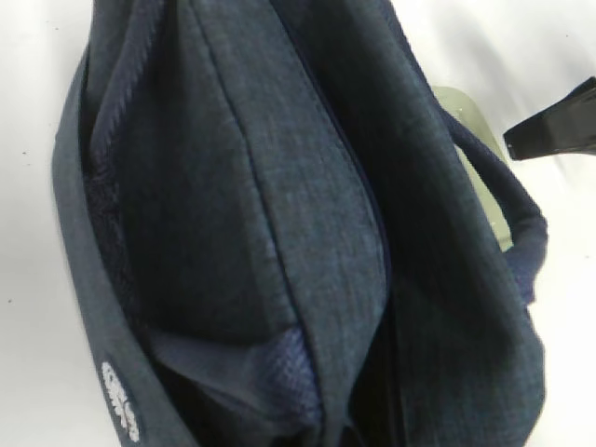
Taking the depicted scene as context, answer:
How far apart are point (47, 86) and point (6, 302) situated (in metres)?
0.13

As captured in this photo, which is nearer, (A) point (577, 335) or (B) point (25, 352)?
(B) point (25, 352)

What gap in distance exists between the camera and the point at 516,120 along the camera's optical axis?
0.41 meters

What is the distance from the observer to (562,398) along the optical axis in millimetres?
355

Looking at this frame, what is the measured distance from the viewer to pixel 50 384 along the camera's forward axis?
25.4 cm

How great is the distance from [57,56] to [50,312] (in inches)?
6.34

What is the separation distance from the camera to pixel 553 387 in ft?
1.16

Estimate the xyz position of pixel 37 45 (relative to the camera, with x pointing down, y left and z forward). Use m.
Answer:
(-0.104, 0.166, 0.294)

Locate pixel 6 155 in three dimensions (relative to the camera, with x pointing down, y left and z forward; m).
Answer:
(-0.032, 0.173, 0.275)

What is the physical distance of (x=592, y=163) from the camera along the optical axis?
0.43 m

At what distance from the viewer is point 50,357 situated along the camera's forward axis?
0.844 ft

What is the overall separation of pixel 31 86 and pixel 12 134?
34 millimetres

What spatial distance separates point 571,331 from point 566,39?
0.951 feet

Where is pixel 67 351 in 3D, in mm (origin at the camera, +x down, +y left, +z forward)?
(81, 130, 260)

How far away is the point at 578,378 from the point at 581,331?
3.7cm

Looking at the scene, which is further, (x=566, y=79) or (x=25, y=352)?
(x=566, y=79)

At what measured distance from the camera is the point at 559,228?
15.64 inches

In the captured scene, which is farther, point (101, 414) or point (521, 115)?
point (521, 115)

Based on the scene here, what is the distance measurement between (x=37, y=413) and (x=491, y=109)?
401mm

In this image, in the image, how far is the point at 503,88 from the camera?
41.9cm

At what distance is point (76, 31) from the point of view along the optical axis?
300mm
